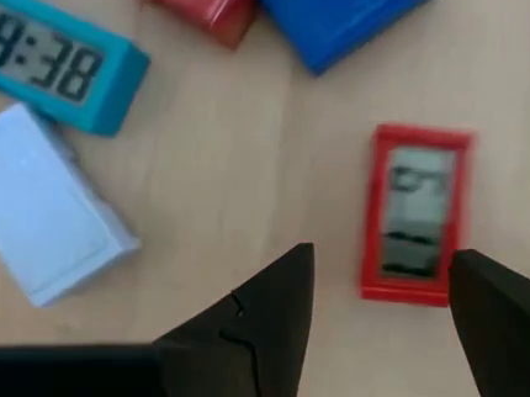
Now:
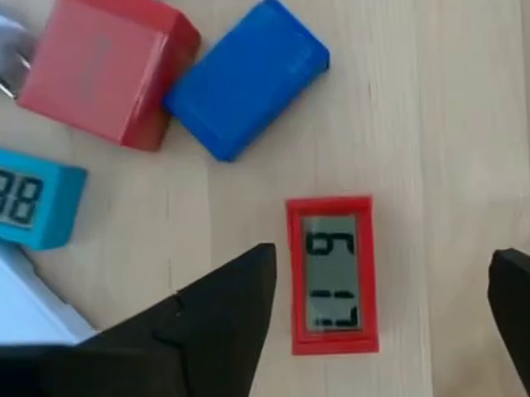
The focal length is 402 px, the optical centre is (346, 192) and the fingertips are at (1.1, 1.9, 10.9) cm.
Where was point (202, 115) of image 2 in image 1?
[300, 10]
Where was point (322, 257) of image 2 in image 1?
[405, 194]
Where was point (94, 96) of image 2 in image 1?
out of view
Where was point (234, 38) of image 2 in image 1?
out of view
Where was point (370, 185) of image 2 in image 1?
[467, 126]
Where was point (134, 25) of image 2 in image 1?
out of view
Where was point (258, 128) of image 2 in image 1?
[358, 38]
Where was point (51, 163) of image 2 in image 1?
[117, 37]
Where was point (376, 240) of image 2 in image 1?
[466, 185]
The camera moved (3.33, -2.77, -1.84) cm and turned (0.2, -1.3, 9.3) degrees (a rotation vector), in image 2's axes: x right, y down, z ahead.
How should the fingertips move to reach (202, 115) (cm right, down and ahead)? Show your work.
Same point in image 1: (300, 10)
Lens distortion: small
Without the rotation = (300, 10) rotated by (-0.2, 1.3, -9.3) degrees = (281, 21)
Parallax in y = 21 - 115 = -94 px
Pixels from centre = 21 - 192 = -171 px
Depth = (focal length · move down - pixels from centre · move ahead) / parallax = (402 · (-2.77) - (-171) · (-1.84)) / (-94) = (-1113.54 - 314.64) / (-94) = -1428.18 / (-94) = 15.2 cm
Right of the camera = (x - centre x) · depth / focal length = (202 - 346) · 15.2 / 402 = -5.4 cm
Down from the camera = (y - centre y) · depth / focal length = (115 - 192) · 15.2 / 402 = -2.9 cm
From the fingertips = (right, down, depth) - fingertips = (-5.4, -2.9, 15.2) - (1.1, 1.9, 10.9) = (-6.5, -4.8, 4.3) cm
If I closed now, would that point be between the fingertips? no
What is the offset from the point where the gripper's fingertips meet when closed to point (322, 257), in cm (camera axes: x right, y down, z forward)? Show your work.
Same point in image 1: (405, 194)
Lens distortion: small
Without the rotation = (405, 194) rotated by (-0.2, 1.3, -9.3) degrees = (414, 185)
Parallax in x = 414 - 322 = 92 px
Pixels from centre = 414 - 346 = 68 px
Depth = (focal length · move right - pixels from centre · move ahead) / parallax = (402 · 3.33 - 68 · (-1.84)) / 92 = (1338.66 - (-125.12)) / 92 = 1463.78 / 92 = 15.9 cm
Right of the camera = (x - centre x) · depth / focal length = (322 - 346) · 15.9 / 402 = -0.9 cm
Down from the camera = (y - centre y) · depth / focal length = (257 - 192) · 15.9 / 402 = 2.6 cm
From the fingertips = (right, down, depth) - fingertips = (-0.9, 2.6, 15.9) - (1.1, 1.9, 10.9) = (-2.0, 0.7, 5.0) cm
If I closed now, would that point be between the fingertips? no
